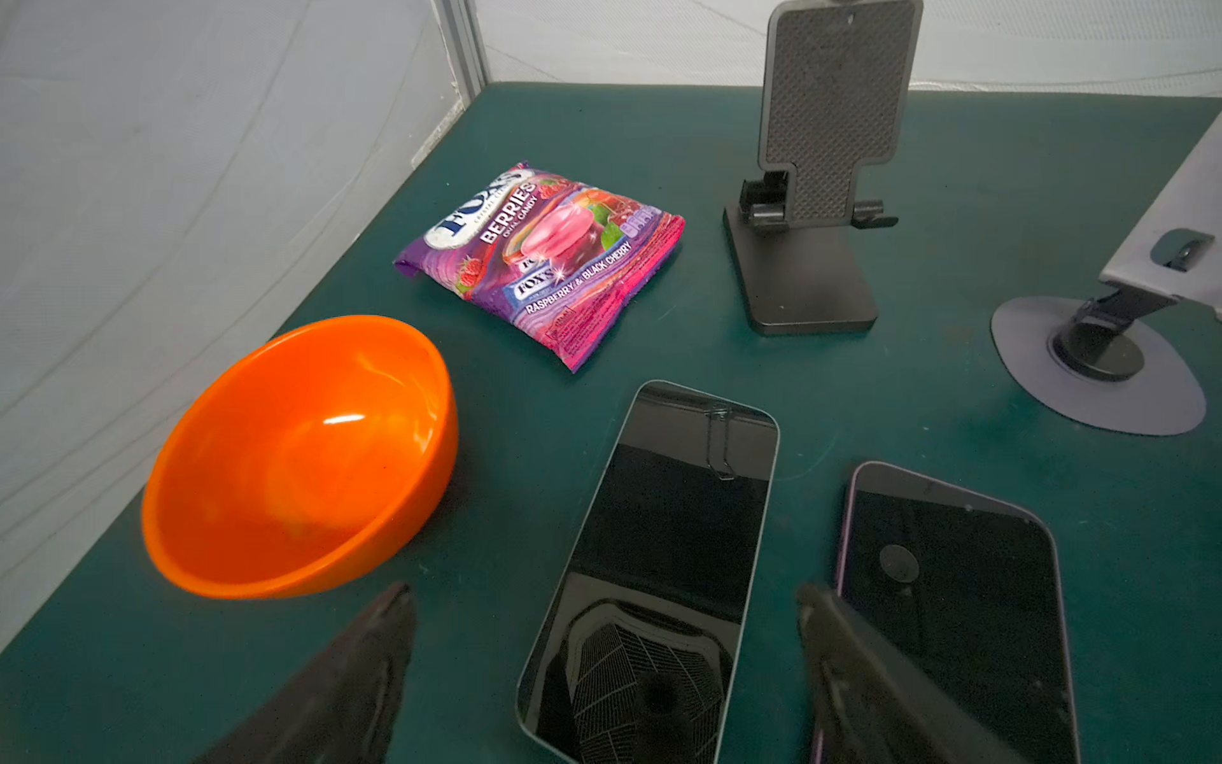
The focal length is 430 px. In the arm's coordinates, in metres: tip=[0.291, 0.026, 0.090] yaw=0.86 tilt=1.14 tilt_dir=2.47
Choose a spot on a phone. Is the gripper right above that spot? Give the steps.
Phone: at (625, 680)
Spot straight below the gripper: (614, 663)
Error right in the image ~ 0.004 m
Error up in the image ~ -0.005 m
Image right, in the arm's axes = (cos(yaw), sin(yaw)) = (cos(0.86), sin(0.86)) = (0.652, 0.758)
Image up, in the arm's axes = (-sin(yaw), cos(yaw)) = (-0.758, 0.652)
Move = error right * image right + error up * image up = 0.004 * (0.652, 0.758) + (-0.005) * (-0.758, 0.652) = (0.006, 0.000) m
Target = tip + move = (0.291, 0.026) + (0.006, 0.000) = (0.297, 0.026) m
Length of the move = sqrt(0.006**2 + 0.000**2) = 0.006 m
Lined up (within 0.02 m)? 0.006 < 0.02, so yes
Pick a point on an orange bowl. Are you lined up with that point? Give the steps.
Orange bowl: at (303, 468)
Spot straight below the gripper: (614, 663)
Error right in the image ~ -0.135 m
Error up in the image ~ 0.068 m
Image right, in the arm's axes = (cos(yaw), sin(yaw)) = (cos(0.86), sin(0.86)) = (0.652, 0.758)
Image up, in the arm's axes = (-sin(yaw), cos(yaw)) = (-0.758, 0.652)
Move = error right * image right + error up * image up = -0.135 * (0.652, 0.758) + 0.068 * (-0.758, 0.652) = (-0.140, -0.058) m
Target = tip + move = (0.291, 0.026) + (-0.140, -0.058) = (0.151, -0.032) m
Length of the move = sqrt((-0.140)**2 + (-0.058)**2) = 0.152 m
Lined up (within 0.02 m)? 0.152 >= 0.02, so no
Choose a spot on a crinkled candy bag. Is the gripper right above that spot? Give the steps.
Crinkled candy bag: at (549, 250)
Spot straight below the gripper: (614, 663)
Error right in the image ~ -0.034 m
Error up in the image ~ 0.200 m
Image right, in the arm's axes = (cos(yaw), sin(yaw)) = (cos(0.86), sin(0.86)) = (0.652, 0.758)
Image up, in the arm's axes = (-sin(yaw), cos(yaw)) = (-0.758, 0.652)
Move = error right * image right + error up * image up = -0.034 * (0.652, 0.758) + 0.200 * (-0.758, 0.652) = (-0.174, 0.105) m
Target = tip + move = (0.291, 0.026) + (-0.174, 0.105) = (0.117, 0.131) m
Length of the move = sqrt((-0.174)**2 + 0.105**2) = 0.203 m
Lined up (within 0.02 m)? 0.203 >= 0.02, so no
